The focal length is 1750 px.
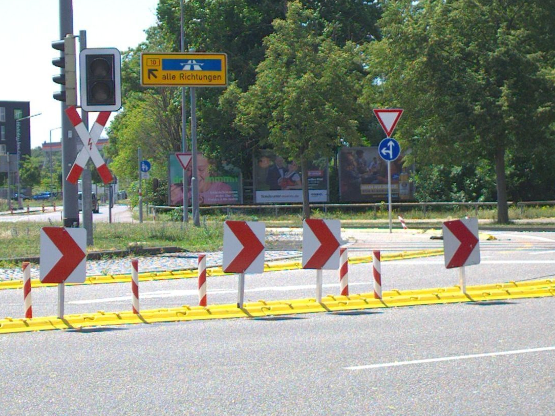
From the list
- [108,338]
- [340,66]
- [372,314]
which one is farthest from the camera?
[340,66]

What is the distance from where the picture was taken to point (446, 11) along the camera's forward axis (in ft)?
214

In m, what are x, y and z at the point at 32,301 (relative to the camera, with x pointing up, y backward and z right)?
(-1.01, -19.11, -2.67)

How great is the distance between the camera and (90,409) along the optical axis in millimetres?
10897

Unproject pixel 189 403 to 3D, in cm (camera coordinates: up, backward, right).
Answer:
(-123, -1110, -56)

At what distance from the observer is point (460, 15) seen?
61513mm

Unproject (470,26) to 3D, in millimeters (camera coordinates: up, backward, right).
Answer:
(6711, -65493, 7195)

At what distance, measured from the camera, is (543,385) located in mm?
12114

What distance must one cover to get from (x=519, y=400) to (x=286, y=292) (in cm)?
902

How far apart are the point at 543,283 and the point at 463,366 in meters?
9.34

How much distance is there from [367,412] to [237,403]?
0.90 m

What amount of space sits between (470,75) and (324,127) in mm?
10957

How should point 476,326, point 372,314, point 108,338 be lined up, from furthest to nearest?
1. point 372,314
2. point 476,326
3. point 108,338

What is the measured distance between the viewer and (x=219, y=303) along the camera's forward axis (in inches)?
732

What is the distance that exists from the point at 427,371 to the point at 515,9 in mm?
51209

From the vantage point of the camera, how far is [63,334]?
15648 mm

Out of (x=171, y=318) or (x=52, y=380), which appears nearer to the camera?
(x=52, y=380)

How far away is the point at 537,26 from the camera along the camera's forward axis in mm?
65449

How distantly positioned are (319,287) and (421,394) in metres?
9.40

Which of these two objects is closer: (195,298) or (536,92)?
(195,298)

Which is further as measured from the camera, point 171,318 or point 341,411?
point 171,318

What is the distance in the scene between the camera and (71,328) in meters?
15.7

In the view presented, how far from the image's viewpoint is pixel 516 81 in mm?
61427
